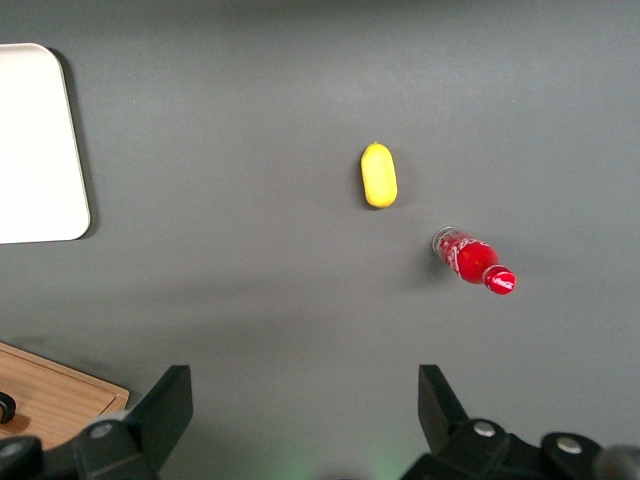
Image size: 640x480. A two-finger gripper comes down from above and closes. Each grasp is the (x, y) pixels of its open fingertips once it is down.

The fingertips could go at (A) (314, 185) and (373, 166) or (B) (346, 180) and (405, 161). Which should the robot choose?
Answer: B

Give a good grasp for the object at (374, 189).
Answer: [[354, 180], [399, 171]]

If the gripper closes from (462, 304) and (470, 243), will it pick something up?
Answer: No

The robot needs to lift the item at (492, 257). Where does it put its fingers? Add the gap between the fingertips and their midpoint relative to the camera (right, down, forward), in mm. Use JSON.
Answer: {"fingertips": [[469, 285], [508, 257]], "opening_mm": 51, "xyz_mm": [178, 33, 414]}

